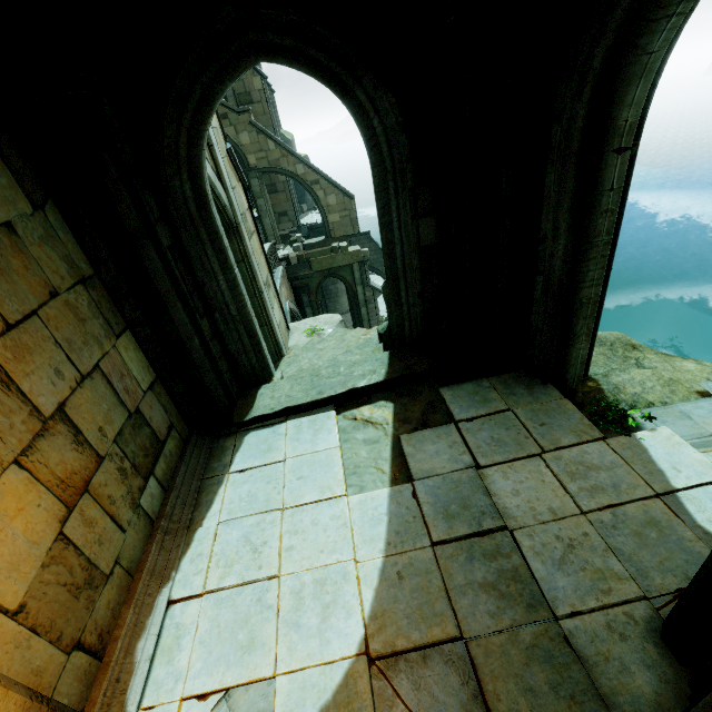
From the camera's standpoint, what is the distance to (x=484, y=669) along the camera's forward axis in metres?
2.75

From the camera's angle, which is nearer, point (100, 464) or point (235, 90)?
point (100, 464)

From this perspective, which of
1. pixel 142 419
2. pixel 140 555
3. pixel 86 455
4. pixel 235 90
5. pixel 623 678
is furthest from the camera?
pixel 235 90

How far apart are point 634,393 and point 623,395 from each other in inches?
6.2

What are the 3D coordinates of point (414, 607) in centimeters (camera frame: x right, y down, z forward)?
(52, 226, 320)

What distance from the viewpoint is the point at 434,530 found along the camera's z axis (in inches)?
147

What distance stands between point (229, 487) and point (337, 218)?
70.8 ft

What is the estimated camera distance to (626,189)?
156 inches

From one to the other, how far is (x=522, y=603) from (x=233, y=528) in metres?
3.10

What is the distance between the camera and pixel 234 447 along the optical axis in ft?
17.6

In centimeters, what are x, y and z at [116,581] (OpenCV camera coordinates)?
(-231, 217, 343)

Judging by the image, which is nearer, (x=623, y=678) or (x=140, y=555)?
(x=623, y=678)

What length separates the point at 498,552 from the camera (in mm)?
3496

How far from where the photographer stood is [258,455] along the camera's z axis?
16.9 feet

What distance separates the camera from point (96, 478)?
346 cm

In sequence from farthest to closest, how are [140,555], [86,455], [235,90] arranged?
[235,90]
[140,555]
[86,455]

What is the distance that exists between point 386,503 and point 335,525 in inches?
24.9

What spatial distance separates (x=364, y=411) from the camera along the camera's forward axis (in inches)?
221

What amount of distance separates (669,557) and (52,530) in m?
5.31

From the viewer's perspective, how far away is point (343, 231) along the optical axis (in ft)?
78.5

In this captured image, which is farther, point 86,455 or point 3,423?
point 86,455

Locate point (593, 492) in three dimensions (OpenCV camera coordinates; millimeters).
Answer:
(2545, 1460, 3814)

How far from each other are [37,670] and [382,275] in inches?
990
